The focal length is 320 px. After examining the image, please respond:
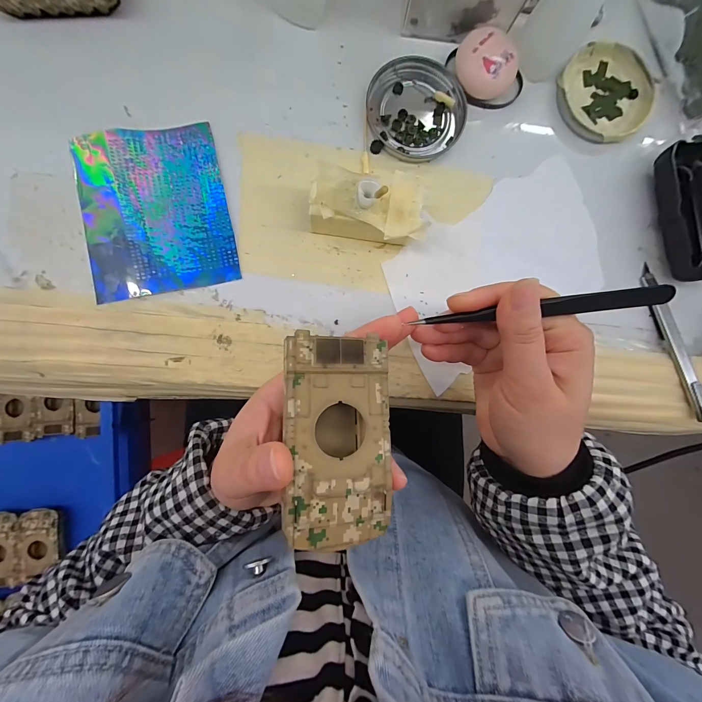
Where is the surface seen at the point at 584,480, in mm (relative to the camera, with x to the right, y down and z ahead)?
(136, 75, 185)

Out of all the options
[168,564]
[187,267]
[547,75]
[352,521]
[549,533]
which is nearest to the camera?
[352,521]

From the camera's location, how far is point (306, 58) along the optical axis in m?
0.253

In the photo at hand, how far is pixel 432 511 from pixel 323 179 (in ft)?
0.821

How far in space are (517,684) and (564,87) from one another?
40.5 centimetres

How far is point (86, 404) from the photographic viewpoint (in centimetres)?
43.2

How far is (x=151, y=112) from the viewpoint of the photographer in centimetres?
24.3

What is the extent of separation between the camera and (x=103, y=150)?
9.43 inches

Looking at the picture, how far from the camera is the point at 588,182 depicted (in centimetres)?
27.0

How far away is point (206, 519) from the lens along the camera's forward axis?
0.190m

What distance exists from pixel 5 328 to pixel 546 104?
0.454 meters

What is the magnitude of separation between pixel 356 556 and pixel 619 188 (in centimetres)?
35.8

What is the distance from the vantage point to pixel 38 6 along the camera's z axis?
22.4cm

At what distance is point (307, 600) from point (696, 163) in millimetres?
441

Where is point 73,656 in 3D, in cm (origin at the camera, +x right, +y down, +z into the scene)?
(-11.3, 12.4, 12.9)

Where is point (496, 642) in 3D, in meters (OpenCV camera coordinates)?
(0.074, 0.147, 0.161)

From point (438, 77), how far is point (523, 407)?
0.883 ft

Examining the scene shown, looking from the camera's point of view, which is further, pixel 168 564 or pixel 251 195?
pixel 251 195

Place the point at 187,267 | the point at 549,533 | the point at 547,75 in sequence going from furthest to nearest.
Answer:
the point at 547,75 → the point at 187,267 → the point at 549,533

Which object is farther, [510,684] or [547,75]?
[547,75]

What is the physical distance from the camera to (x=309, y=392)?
0.146 metres

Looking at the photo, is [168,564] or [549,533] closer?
[168,564]

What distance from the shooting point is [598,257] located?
27.0cm
